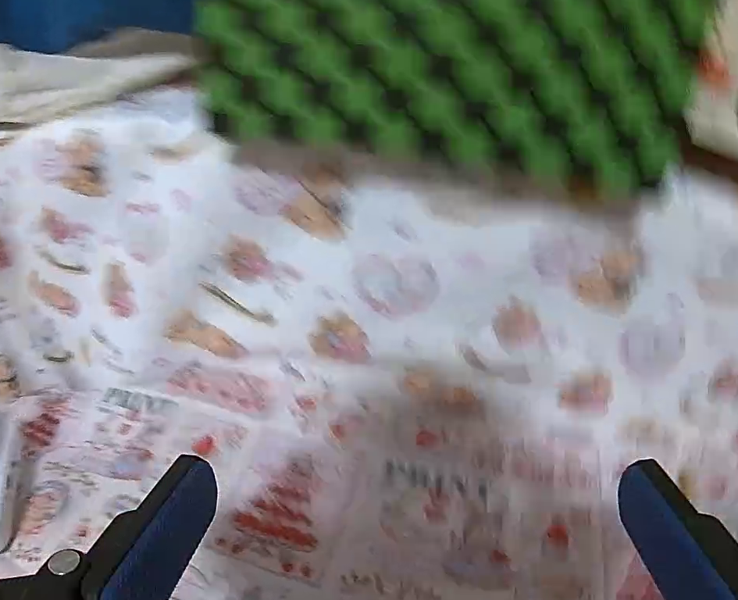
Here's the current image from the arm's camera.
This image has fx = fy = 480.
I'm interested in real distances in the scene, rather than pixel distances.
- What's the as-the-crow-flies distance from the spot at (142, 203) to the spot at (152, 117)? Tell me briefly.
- approx 1.7 inches
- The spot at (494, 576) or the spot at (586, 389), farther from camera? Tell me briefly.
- The spot at (586, 389), by depth.
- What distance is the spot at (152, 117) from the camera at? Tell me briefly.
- Roughly 7.7 inches from the viewpoint.
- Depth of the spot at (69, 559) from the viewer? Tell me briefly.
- Maybe 2.5 inches.
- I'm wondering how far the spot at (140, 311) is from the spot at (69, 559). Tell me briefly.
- 7.7 inches or so.
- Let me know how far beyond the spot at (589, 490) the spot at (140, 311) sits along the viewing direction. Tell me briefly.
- It's 1.3 inches deeper.
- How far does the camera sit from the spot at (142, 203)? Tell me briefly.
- Somewhere near 8.4 inches.
